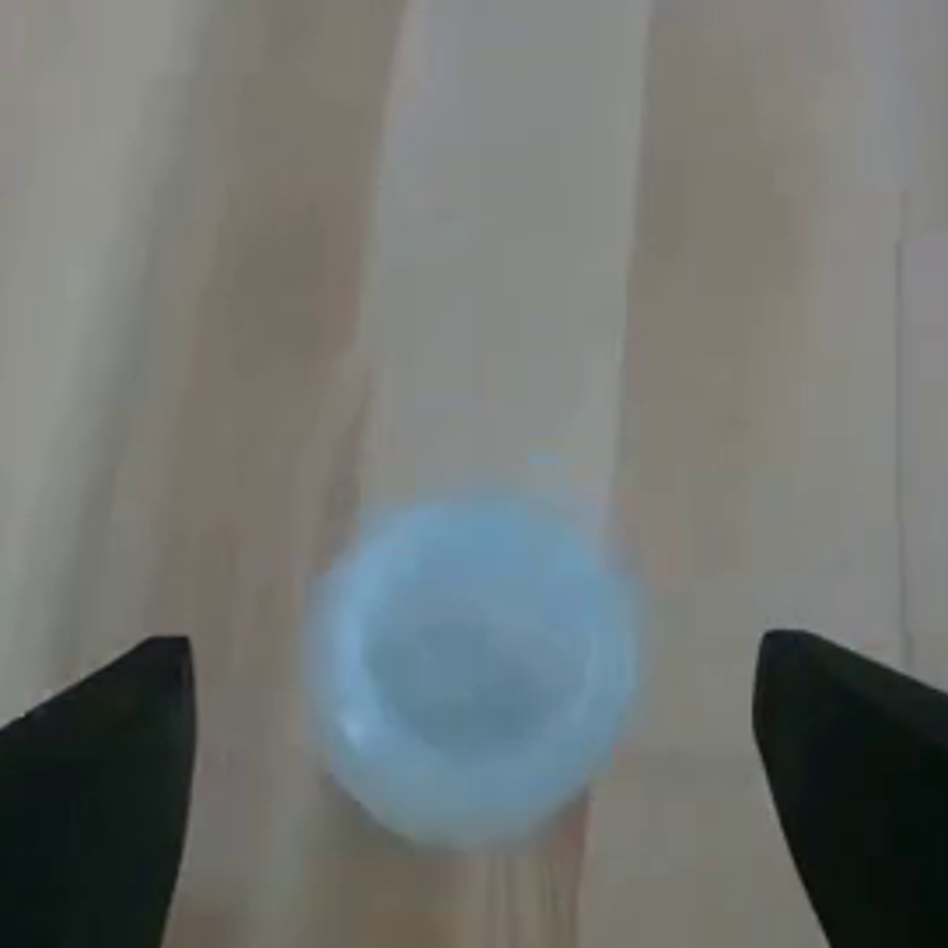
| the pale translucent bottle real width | 1.9 inches |
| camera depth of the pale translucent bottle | 6.5 inches |
